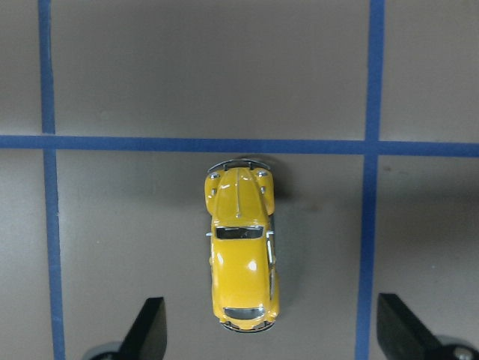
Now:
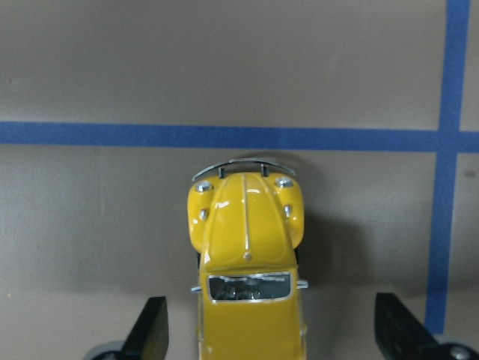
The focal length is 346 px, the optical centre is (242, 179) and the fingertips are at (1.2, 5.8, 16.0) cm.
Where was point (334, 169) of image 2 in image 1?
[298, 165]
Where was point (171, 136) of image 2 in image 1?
[195, 145]
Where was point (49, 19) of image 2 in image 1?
[123, 75]
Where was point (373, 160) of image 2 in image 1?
[323, 160]
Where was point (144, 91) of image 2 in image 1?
[179, 118]
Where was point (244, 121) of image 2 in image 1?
[240, 136]
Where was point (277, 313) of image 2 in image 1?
[254, 246]
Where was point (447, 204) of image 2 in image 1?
[372, 187]
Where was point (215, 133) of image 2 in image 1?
[222, 143]
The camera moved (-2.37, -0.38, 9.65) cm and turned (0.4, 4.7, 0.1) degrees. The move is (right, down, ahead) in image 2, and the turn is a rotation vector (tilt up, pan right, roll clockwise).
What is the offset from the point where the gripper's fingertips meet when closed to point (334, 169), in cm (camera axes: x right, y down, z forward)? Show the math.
Same point in image 1: (298, 165)
Lens distortion: small
Without the rotation = (298, 165) rotated by (-0.4, -4.7, -0.1) degrees = (269, 167)
Parallax in x = 269 − 334 = -65 px
Pixels from centre = 269 − 242 = 27 px
Depth = (focal length × move right − pixels from centre × move ahead) ÷ parallax = (346 × (-2.37) − 27 × 9.65) ÷ (-65) = (-820.02 − 260.55) ÷ (-65) = -1080.57 ÷ (-65) = 16.6 cm
Right of the camera = (x − centre x) × depth ÷ focal length = (334 − 242) × 16.6 ÷ 346 = 4.4 cm
Down from the camera = (y − centre y) × depth ÷ focal length = (169 − 179) × 16.6 ÷ 346 = -0.5 cm
From the fingertips = (right, down, depth) − fingertips = (4.4, -0.5, 16.6) − (1.2, 5.8, 16.0) = (3.2, -6.3, 0.6) cm
Is that point where the fingertips would close? no
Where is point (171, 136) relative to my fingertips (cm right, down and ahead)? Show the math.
Same point in image 1: (195, 145)
Lens distortion: small
Without the rotation = (195, 145) rotated by (-0.4, -4.7, -0.1) degrees = (166, 147)
Parallax in y = 147 − 136 = 11 px
Pixels from centre = 147 − 179 = -32 px
Depth = (focal length × move down − pixels from centre × move ahead) ÷ parallax = (346 × (-0.38) − (-32) × 9.65) ÷ 11 = (-131.48 − (-308.8)) ÷ 11 = 177.32 ÷ 11 = 16.1 cm
Right of the camera = (x − centre x) × depth ÷ focal length = (171 − 242) × 16.1 ÷ 346 = -3.3 cm
Down from the camera = (y − centre y) × depth ÷ focal length = (136 − 179) × 16.1 ÷ 346 = -2.0 cm
From the fingertips = (right, down, depth) − fingertips = (-3.3, -2.0, 16.1) − (1.2, 5.8, 16.0) = (-4.5, -7.8, 0.1) cm
Is that point where the fingertips would close? no
